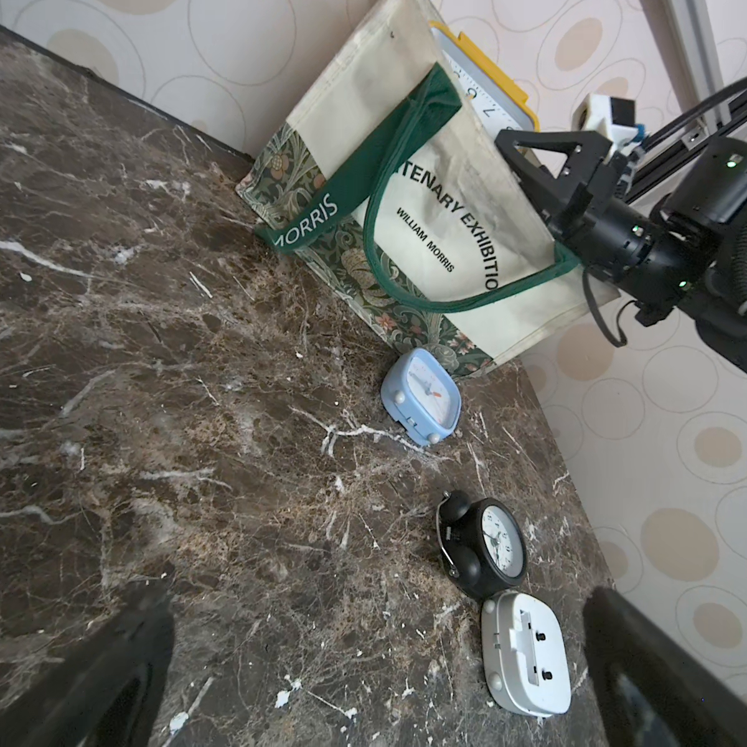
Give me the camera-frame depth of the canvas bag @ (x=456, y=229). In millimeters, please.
Depth: 378 millimeters.
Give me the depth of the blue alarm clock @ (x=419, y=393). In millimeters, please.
Depth: 465 millimeters.
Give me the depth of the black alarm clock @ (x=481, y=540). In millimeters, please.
Depth: 395 millimeters.
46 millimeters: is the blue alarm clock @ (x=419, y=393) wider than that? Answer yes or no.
Yes.
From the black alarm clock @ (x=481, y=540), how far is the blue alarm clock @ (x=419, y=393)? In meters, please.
Approximately 0.155 meters.
